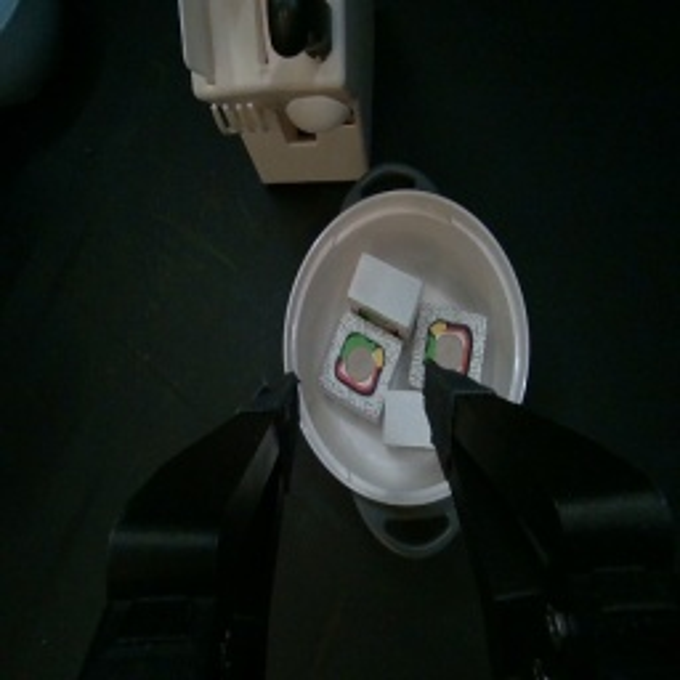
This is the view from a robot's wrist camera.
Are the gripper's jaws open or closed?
Open

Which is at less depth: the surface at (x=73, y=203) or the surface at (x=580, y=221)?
the surface at (x=580, y=221)

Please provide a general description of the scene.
A pale oval container with dark grey handles rests on a dark surface and holds several light-coloured, block-like pieces, two of which show sushi-like designs. A beige object stands near its upper end, and part of a bluish object is visible in the upper left corner. Two black gripper fingers extend into view from the bottom of the image.

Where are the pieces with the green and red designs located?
They are inside the pale oval container with dark handles.

